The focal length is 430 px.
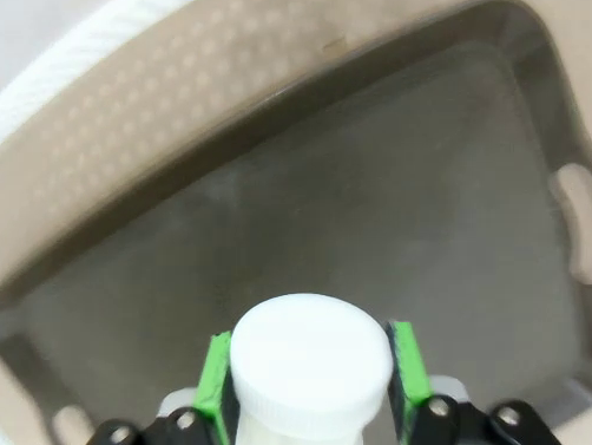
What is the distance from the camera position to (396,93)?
0.210m

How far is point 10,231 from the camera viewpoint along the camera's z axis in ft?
0.788

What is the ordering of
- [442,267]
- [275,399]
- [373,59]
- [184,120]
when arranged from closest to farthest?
[275,399] < [373,59] < [184,120] < [442,267]

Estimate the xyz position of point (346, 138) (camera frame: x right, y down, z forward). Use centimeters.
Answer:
(2.6, -4.4, 21.9)

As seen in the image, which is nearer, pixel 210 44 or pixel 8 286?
pixel 210 44

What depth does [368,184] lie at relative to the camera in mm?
226

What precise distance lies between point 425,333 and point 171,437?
19.8 centimetres

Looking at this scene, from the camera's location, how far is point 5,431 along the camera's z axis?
301 mm

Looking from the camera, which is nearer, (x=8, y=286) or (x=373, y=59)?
(x=373, y=59)

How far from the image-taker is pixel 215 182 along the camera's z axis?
22.7 cm

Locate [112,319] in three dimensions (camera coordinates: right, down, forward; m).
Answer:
(-0.119, 0.061, 0.254)

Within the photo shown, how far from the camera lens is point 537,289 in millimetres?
245

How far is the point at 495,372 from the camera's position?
265 mm

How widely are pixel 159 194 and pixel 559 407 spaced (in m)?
0.316

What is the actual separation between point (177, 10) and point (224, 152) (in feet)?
0.266

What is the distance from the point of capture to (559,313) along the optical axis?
0.251 metres

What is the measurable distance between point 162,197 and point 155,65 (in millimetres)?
72

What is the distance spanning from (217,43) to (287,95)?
0.047 metres

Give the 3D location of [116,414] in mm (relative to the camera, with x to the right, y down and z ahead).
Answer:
(-137, 142, 280)

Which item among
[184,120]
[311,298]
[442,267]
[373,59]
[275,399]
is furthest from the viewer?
[442,267]

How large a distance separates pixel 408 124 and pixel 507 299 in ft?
0.425

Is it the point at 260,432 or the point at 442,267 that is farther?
the point at 442,267

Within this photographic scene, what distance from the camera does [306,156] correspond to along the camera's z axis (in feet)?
0.727
